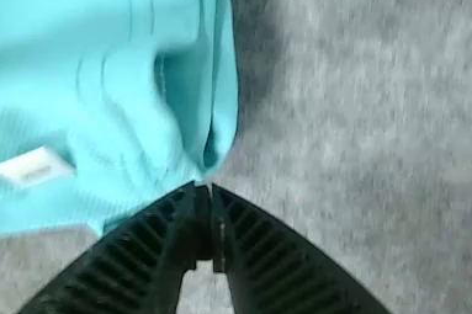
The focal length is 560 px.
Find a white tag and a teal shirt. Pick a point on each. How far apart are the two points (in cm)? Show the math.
White tag: pixel (32, 166), depth ≈ 16.9 cm
Teal shirt: pixel (46, 19), depth ≈ 16.1 cm
Difference in the image plane ≈ 4.4 cm
Depth difference = 16.9 - 16.1 = 0.8 cm
Straight-line distance = √(difference in the image plane² + depth difference²) = √(4.4² + 0.8²) = 4.5 cm
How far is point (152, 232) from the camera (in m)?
0.114
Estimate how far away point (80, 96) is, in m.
0.157
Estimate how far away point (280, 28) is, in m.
0.173
